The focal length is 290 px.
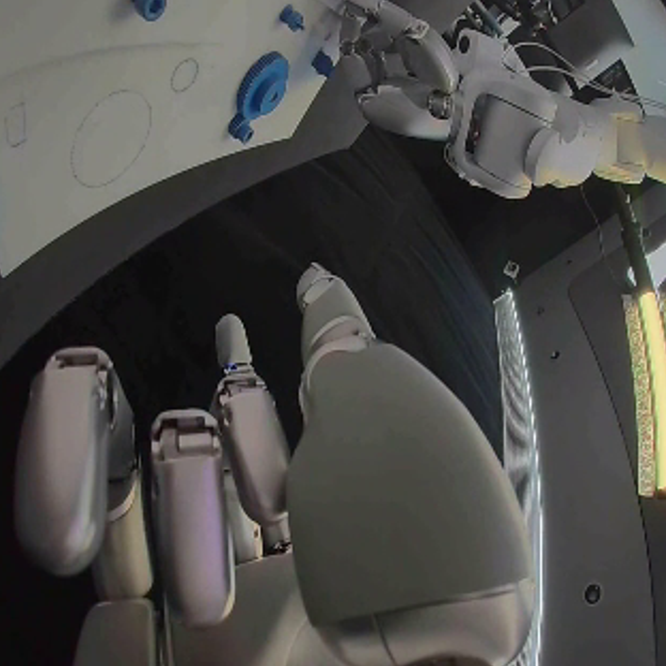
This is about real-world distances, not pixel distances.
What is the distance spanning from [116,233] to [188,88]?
5.31 inches

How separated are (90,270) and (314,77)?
0.319 meters

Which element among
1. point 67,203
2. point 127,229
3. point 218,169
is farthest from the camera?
point 218,169

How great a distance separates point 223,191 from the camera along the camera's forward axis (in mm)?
384

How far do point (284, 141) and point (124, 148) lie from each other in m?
0.322

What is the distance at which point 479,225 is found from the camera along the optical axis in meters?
2.759

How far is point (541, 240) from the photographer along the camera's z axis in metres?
2.656

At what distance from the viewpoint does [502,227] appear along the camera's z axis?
2714mm

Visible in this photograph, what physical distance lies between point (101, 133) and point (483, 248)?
3.249 metres

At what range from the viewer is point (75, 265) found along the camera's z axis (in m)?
0.195

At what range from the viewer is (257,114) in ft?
0.849

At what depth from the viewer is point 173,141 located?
20.7 centimetres

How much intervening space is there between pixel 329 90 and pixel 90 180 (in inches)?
15.09

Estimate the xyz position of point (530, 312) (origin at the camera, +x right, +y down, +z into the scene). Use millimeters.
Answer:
(1890, -209, 2434)

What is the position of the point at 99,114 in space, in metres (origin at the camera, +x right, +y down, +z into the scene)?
(-0.135, -0.112, 0.122)

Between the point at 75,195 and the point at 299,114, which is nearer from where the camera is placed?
the point at 75,195

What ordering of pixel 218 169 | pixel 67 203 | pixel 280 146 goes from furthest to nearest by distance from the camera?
pixel 280 146
pixel 218 169
pixel 67 203

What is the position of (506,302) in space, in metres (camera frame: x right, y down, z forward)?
(1.851, -0.309, 2.798)

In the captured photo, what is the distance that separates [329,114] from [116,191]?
435 mm

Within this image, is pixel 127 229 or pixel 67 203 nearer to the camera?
pixel 67 203

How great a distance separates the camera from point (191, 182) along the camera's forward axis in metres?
0.300

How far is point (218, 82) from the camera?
0.654ft

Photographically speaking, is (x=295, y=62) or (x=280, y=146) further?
(x=280, y=146)
